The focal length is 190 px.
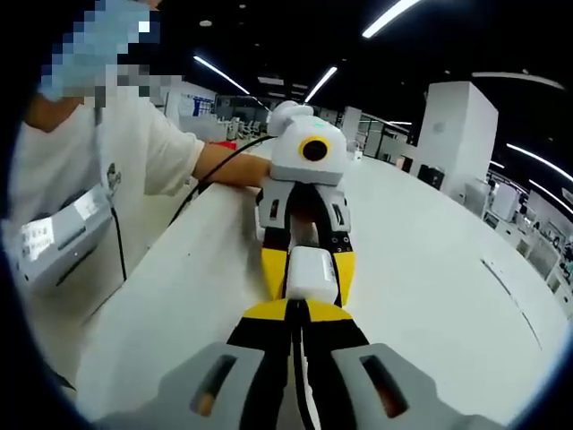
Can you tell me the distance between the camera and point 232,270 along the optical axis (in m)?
0.164

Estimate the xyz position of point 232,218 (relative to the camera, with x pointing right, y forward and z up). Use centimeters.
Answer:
(-8.8, 24.8, 0.1)

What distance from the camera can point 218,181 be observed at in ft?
1.164

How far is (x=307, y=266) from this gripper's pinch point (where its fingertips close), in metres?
0.024

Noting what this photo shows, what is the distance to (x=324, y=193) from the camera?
0.205m

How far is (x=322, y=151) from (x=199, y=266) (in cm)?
16.0

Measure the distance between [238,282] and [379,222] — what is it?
0.899 feet

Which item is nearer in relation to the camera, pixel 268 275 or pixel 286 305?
pixel 286 305

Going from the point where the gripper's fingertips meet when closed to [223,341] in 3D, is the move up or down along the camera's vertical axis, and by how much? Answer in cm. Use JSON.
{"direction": "down", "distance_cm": 2.8}

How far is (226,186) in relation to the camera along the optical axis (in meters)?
0.345

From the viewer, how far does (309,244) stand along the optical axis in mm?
231

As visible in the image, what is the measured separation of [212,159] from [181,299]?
29.9 centimetres

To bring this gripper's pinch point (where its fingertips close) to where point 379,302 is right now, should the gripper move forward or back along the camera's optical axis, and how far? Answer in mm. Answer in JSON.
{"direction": "forward", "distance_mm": 31}

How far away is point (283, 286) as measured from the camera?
0.141 meters

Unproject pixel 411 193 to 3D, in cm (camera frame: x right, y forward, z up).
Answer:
(46.1, 66.0, 10.3)

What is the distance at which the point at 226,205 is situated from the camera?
0.907 feet

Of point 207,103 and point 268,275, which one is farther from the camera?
point 207,103

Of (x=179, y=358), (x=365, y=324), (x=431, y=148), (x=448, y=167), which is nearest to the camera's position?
(x=179, y=358)

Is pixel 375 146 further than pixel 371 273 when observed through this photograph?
Yes

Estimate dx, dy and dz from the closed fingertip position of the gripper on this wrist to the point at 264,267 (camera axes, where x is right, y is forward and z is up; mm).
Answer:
(-38, 22, 15)

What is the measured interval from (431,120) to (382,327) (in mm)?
3690

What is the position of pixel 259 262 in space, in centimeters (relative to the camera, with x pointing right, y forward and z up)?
(-3.8, 18.3, -4.4)

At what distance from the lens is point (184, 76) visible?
357.5 cm

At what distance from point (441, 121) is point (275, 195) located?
3.450 metres

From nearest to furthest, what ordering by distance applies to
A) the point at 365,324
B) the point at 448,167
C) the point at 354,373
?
the point at 354,373 < the point at 365,324 < the point at 448,167

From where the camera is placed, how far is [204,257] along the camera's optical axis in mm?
170

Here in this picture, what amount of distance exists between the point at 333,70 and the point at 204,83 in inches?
158.26
